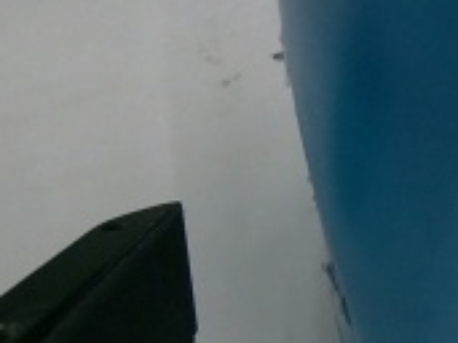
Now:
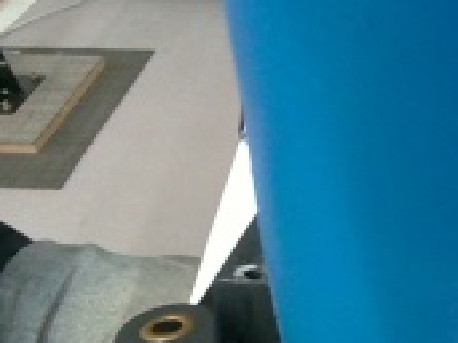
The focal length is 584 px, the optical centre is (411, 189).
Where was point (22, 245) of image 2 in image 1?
out of view
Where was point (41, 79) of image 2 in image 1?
out of view
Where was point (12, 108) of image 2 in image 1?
out of view
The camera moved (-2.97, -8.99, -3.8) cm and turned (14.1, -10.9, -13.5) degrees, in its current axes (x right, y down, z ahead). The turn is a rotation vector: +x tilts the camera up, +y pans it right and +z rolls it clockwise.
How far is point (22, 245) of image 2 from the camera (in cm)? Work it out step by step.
Same point in image 1: out of view, so can't triangulate
Depth ≈ 45.4 cm
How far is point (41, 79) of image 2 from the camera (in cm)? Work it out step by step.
Same point in image 1: out of view, so can't triangulate
Depth ≈ 157.1 cm
